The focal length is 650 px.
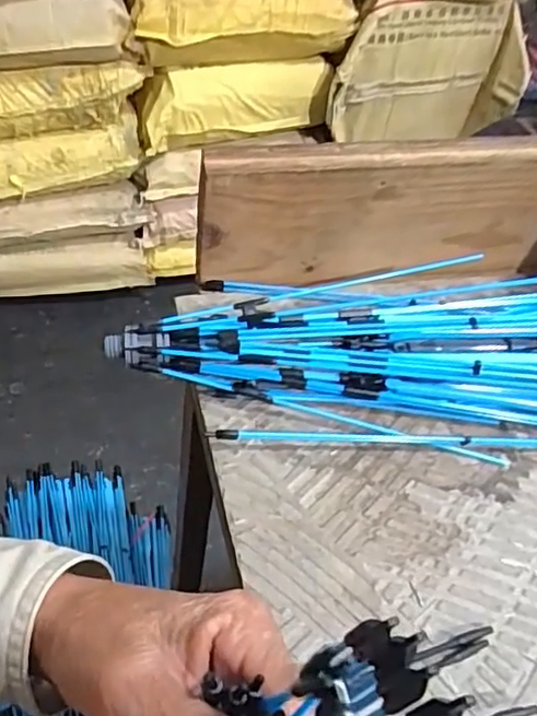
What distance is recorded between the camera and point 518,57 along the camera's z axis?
1.398m

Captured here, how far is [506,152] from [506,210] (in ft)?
0.152

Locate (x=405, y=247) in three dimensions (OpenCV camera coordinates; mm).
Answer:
(91, -75, 472)

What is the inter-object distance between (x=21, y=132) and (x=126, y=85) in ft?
0.742

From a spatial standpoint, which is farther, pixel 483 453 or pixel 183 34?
pixel 183 34

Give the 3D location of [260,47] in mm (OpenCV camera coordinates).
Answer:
(-22, -586, 1270)

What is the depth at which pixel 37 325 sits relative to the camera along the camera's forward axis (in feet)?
4.826

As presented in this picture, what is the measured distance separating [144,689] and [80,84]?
1254 mm

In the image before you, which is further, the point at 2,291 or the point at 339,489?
the point at 2,291

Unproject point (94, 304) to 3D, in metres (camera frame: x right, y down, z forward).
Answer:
(-0.409, -0.123, 1.484)

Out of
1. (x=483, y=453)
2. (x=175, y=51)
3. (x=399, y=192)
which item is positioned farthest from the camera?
(x=175, y=51)

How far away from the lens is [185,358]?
369mm

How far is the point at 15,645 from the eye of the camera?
0.216 m

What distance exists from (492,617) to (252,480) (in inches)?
5.09

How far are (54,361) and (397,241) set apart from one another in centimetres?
105.1

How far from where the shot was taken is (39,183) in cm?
129.0

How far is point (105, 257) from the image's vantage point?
145.3 centimetres

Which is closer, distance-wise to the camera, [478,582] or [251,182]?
[478,582]

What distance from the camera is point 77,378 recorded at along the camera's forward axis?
133.7cm

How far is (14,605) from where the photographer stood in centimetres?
22.2

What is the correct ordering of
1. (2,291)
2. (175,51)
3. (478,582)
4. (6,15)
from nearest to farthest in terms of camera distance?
(478,582)
(6,15)
(175,51)
(2,291)

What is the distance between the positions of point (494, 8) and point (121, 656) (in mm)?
1441

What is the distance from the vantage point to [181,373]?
373 millimetres
